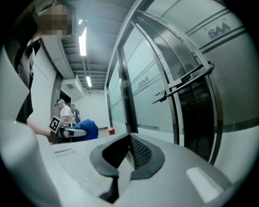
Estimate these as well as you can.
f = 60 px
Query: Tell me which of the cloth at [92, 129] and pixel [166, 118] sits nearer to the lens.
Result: The cloth at [92, 129]
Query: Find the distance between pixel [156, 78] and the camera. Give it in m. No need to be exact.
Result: Around 0.50m
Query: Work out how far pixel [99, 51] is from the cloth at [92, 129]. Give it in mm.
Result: Around 2396mm
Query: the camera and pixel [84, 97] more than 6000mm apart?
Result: No
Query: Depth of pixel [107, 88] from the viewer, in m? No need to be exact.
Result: Around 2.80m
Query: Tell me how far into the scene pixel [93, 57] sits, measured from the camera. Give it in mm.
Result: Around 1686mm
